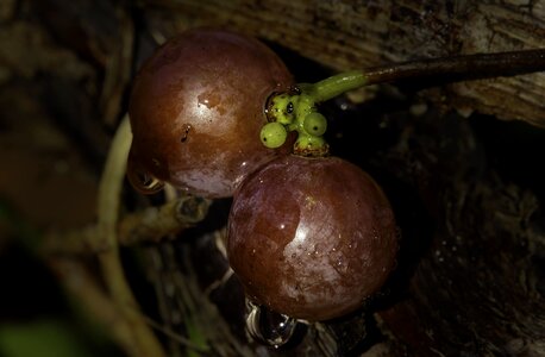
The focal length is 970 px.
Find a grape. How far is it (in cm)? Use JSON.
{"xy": [311, 237], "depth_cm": 10.2}
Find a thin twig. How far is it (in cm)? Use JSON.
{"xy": [131, 227], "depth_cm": 13.9}
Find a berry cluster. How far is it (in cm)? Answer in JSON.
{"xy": [264, 171], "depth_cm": 10.6}
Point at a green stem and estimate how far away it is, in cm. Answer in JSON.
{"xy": [334, 86], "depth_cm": 10.6}
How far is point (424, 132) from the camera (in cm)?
13.5
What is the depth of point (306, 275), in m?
0.102
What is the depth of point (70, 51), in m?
0.161
